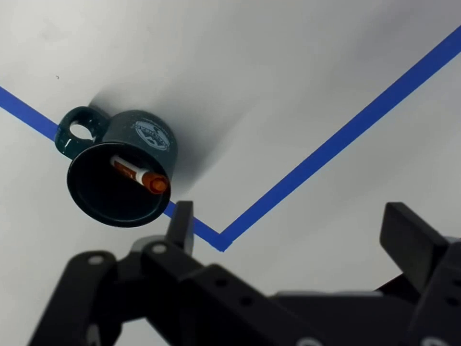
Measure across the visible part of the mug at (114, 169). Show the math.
True size ≈ 12.3 cm
Endpoints: (110, 225), (118, 114)
Size in the image = √((118 - 110)² + (225 - 114)²) = 111 px
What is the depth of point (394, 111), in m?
0.40
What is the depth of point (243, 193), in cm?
46.6
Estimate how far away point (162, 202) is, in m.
0.36
